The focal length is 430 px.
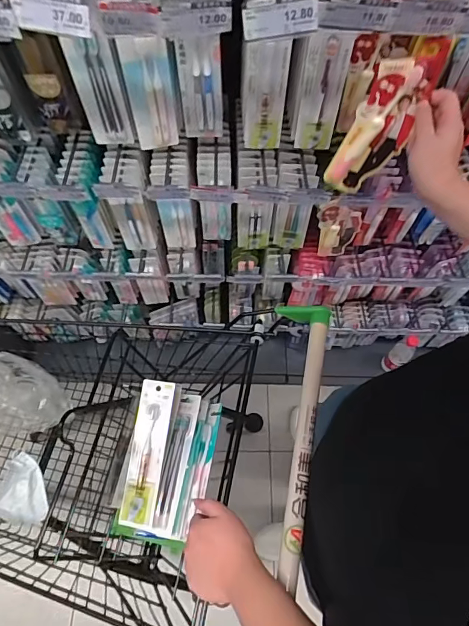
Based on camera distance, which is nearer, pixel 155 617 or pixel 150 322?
pixel 155 617

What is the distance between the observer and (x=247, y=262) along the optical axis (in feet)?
3.35

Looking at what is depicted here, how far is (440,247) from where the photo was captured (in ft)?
3.45

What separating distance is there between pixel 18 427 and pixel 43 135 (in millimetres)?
664

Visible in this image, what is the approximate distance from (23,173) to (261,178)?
44.0 cm

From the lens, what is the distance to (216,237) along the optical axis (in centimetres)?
95.6

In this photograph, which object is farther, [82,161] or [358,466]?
[82,161]

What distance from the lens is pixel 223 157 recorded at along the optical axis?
79.8 cm

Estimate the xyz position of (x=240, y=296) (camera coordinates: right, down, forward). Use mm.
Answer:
(16, -46, 1186)

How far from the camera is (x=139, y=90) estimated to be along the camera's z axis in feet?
2.13

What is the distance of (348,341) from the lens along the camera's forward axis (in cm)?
138.3

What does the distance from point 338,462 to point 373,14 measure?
520 millimetres

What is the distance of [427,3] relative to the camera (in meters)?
0.48

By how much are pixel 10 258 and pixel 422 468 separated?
968 mm

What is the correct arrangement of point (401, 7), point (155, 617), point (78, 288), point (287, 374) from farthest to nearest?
point (287, 374) > point (78, 288) > point (155, 617) > point (401, 7)

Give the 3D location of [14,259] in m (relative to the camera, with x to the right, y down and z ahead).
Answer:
(-0.524, -0.127, 1.019)

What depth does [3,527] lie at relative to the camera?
3.027 feet

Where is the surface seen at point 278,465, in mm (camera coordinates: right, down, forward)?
(144, 496, 1393)

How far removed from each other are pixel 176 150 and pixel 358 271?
20.27 inches

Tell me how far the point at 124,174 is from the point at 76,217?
0.17 meters

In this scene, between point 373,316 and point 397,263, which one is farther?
point 373,316

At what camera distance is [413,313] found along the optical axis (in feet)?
4.15

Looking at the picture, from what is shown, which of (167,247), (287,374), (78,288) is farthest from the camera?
(287,374)
